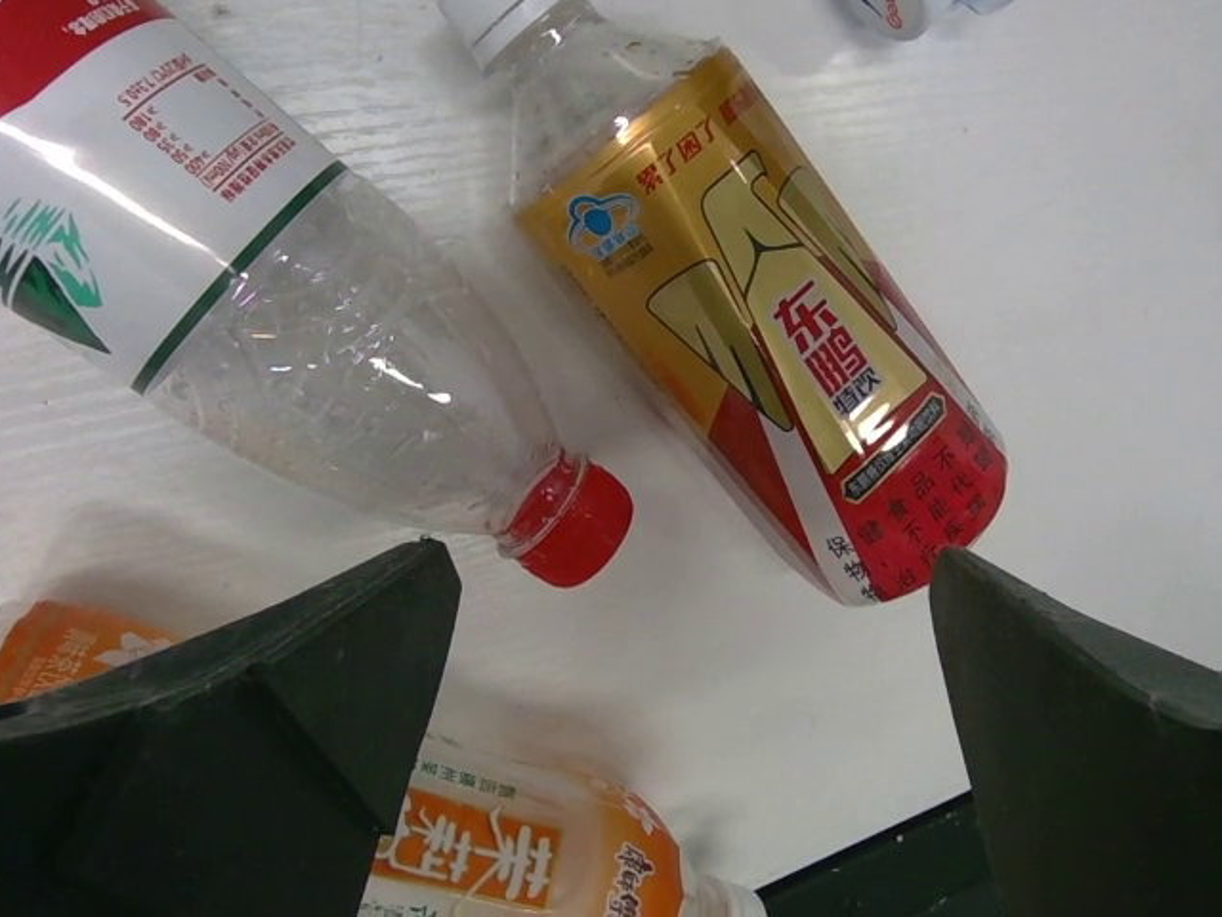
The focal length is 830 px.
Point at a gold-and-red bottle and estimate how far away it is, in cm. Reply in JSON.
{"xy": [678, 209], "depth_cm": 17.5}
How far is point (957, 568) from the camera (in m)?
0.14
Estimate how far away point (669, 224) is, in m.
0.18
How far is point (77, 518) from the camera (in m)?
0.20
